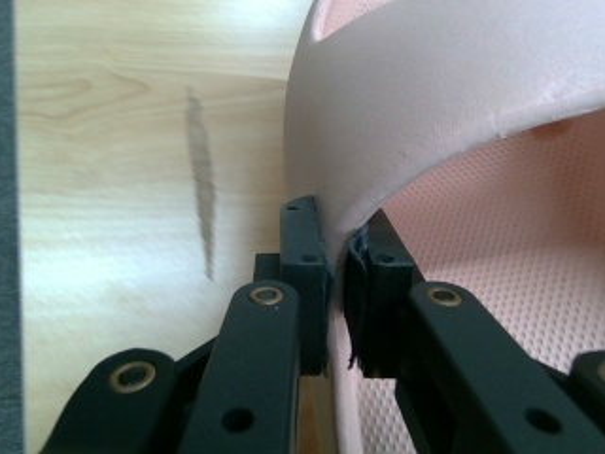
1. In this picture, how far from the camera is point (583, 331)?
175 millimetres
2. Camera distance of point (407, 231)?
192 millimetres
3. Point (403, 322) vs point (246, 163), which is nearer the lens?
Point (403, 322)
4. Assess if point (337, 311) is at a larger distance from the camera than point (103, 305).
No
5. how far apart point (337, 311) and point (322, 322)
11 millimetres
